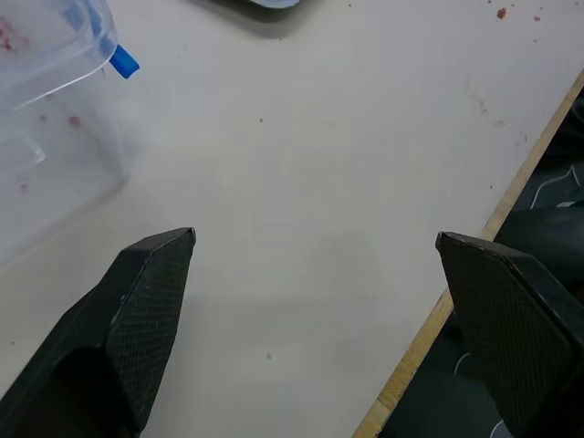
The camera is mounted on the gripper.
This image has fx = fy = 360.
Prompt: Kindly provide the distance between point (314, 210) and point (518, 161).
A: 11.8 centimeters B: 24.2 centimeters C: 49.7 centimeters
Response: A

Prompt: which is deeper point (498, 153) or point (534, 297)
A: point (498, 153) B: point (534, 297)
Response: A

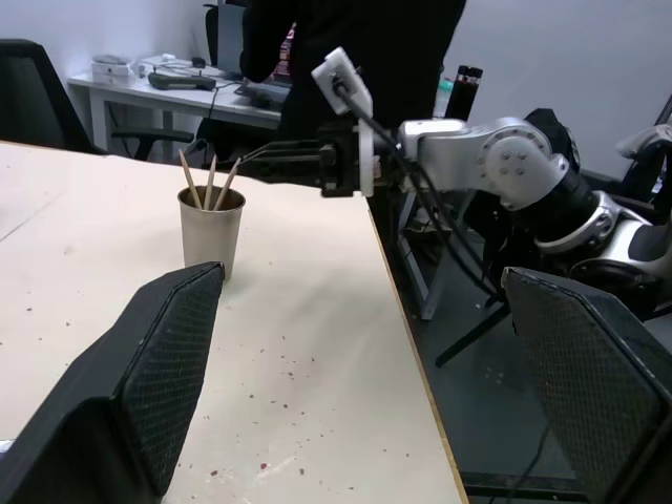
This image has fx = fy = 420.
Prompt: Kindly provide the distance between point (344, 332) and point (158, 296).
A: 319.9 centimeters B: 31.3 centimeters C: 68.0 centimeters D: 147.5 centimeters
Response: B

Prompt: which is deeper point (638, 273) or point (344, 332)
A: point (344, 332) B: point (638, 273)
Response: A

